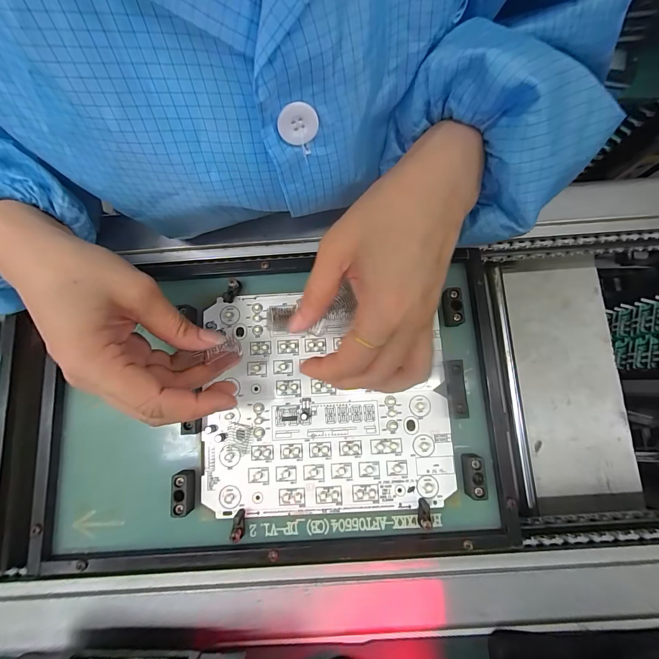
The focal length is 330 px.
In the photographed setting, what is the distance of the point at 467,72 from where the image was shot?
16.2 cm

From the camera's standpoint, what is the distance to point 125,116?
0.498 feet

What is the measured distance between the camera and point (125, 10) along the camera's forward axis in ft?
0.428

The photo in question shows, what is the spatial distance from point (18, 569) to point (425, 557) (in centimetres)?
31.4

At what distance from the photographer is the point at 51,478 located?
10.12 inches

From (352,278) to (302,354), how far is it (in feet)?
0.335

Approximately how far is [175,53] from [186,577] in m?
0.322

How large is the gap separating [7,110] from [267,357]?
0.202 metres

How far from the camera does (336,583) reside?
238 millimetres

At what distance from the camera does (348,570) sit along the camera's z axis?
0.242 meters

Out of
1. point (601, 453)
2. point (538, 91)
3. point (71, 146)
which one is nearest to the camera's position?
point (538, 91)

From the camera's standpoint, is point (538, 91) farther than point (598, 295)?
No

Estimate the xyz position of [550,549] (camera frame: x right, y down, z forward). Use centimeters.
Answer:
(16.7, 16.6, 25.0)

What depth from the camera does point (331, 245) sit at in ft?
0.618

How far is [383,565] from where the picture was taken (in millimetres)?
243

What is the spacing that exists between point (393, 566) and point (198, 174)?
0.289 m

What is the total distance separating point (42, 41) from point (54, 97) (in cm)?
2.2

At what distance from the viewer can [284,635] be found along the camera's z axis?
238mm

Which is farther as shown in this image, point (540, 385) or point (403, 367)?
point (540, 385)

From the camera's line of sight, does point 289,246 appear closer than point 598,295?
Yes

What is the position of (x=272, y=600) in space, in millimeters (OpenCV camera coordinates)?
(-41, 195, 237)

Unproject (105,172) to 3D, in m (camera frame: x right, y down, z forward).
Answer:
(-0.120, -0.084, 0.177)

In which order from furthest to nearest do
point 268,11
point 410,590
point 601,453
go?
1. point 601,453
2. point 410,590
3. point 268,11
